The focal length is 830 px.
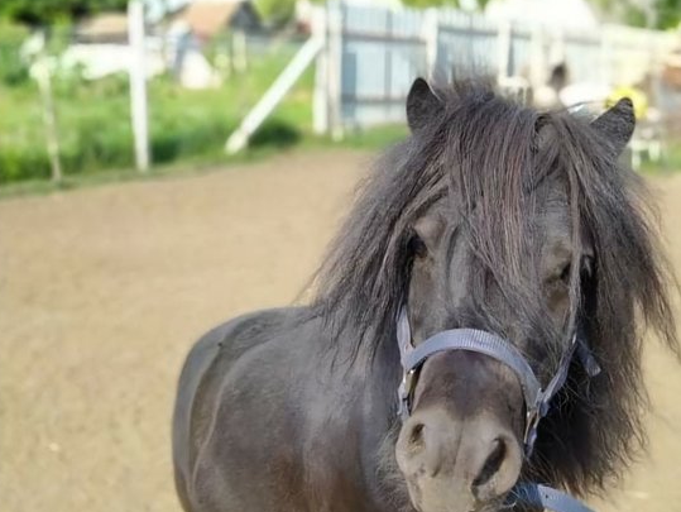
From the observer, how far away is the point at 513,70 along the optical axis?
53.5 ft

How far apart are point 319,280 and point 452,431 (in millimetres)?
822

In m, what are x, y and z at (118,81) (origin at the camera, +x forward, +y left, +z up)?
(12.27, 3.18, 2.54)

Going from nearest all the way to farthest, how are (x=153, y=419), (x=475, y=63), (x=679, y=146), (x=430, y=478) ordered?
1. (x=430, y=478)
2. (x=475, y=63)
3. (x=153, y=419)
4. (x=679, y=146)

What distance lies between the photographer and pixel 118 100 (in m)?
12.2

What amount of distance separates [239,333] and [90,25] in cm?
1634

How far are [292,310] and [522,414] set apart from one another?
1.53 meters

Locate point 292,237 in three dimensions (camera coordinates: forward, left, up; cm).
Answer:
(910, 50, 21)

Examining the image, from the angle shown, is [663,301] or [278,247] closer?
[663,301]

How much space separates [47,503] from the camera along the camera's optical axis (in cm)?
440

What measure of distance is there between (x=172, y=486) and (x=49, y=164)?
7528mm

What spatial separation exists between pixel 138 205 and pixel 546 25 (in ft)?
36.5

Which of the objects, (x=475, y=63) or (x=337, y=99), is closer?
(x=475, y=63)

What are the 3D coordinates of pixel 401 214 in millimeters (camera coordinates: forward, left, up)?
(1816, -137, 93)

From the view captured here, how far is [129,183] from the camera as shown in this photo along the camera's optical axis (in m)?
11.4

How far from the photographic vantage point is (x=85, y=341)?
21.2ft

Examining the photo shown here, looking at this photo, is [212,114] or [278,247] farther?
[212,114]

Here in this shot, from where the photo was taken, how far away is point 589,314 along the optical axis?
190 centimetres

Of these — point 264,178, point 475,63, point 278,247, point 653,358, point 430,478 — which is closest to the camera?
point 430,478

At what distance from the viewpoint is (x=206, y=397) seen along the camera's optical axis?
2995mm

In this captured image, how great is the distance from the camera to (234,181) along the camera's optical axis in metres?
11.8

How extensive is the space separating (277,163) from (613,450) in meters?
11.3

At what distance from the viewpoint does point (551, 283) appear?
1.71m
